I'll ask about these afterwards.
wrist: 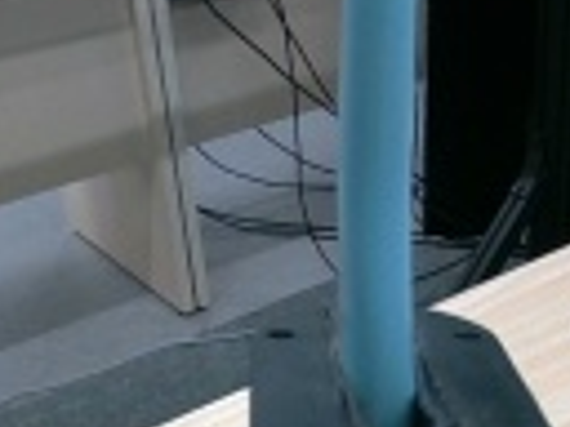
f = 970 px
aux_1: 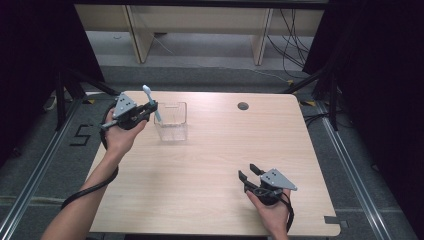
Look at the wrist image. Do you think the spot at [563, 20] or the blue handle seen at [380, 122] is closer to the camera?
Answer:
the blue handle seen at [380, 122]
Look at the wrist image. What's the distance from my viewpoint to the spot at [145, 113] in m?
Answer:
1.75 m
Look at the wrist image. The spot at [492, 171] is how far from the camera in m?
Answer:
1.70 m
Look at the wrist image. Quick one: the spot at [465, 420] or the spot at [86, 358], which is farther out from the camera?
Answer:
the spot at [86, 358]
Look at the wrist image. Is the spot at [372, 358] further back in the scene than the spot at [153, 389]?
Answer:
nope
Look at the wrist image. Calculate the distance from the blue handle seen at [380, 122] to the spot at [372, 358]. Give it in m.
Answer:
0.02 m
